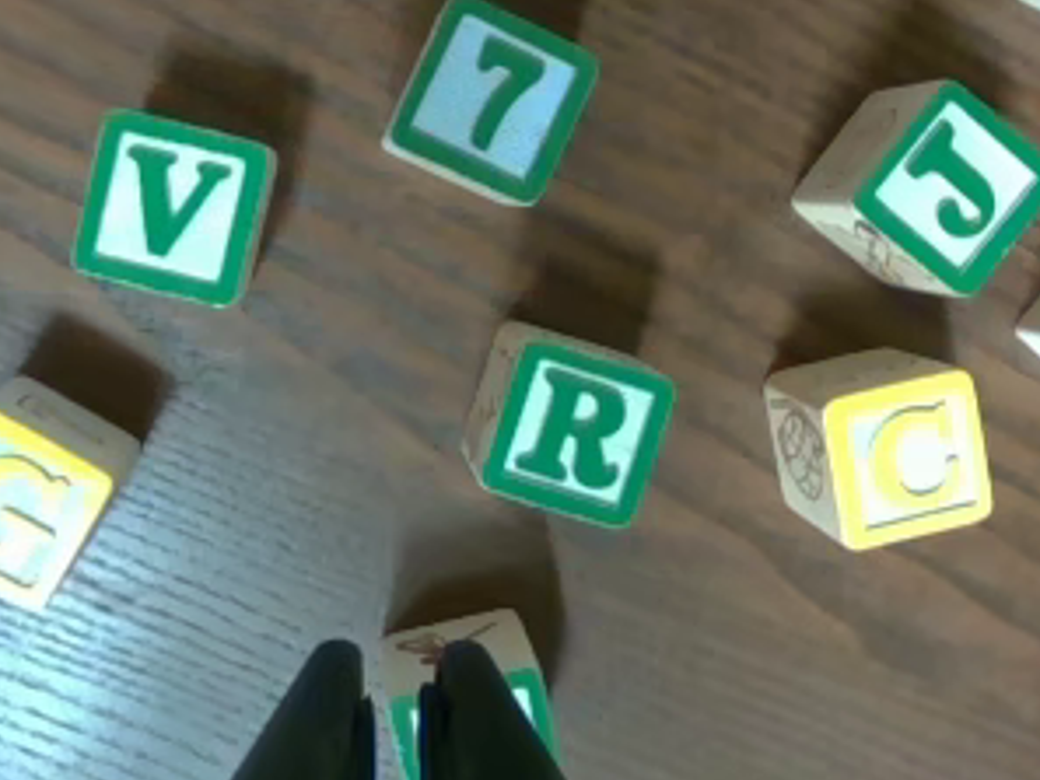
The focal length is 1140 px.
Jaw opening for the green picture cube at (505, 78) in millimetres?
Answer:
29 millimetres
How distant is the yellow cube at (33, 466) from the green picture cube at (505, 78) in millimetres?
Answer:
110 millimetres
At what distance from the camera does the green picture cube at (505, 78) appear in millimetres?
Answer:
202 millimetres
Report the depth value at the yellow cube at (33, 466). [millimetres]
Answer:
205 millimetres
